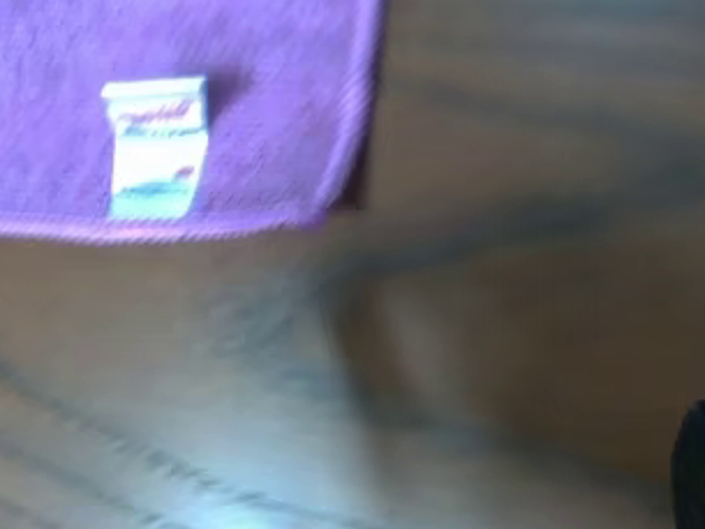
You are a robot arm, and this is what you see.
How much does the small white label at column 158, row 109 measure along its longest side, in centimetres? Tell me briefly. The longest measurement of the small white label at column 158, row 109 is around 3.2 centimeters.
